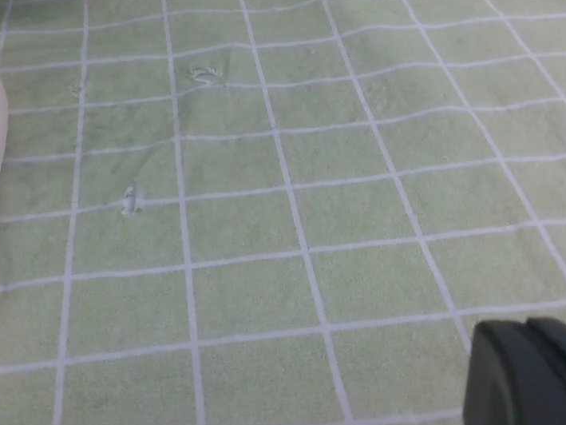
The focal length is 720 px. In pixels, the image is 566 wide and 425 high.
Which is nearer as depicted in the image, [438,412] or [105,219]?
[438,412]

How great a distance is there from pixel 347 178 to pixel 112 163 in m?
0.110

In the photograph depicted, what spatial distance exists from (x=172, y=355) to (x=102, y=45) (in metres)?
0.216

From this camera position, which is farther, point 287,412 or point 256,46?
point 256,46

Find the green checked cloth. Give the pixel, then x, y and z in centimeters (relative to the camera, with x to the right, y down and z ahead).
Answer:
[265, 210], at (-0.8, -0.1, 31.6)

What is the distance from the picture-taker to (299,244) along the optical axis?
0.302 metres

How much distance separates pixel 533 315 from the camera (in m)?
0.278

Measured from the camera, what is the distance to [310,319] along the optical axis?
276mm

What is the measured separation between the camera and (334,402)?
0.252 meters

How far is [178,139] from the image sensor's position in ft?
1.149

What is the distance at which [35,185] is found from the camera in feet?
1.070

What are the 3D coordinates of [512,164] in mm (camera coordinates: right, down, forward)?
(103, -22, 337)

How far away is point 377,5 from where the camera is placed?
0.434 m

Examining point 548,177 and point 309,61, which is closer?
point 548,177

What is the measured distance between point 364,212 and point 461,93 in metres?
0.100

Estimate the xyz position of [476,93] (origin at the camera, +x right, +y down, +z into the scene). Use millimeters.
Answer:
(97, -60, 374)

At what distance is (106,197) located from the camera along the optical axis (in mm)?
321

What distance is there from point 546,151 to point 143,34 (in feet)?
0.742
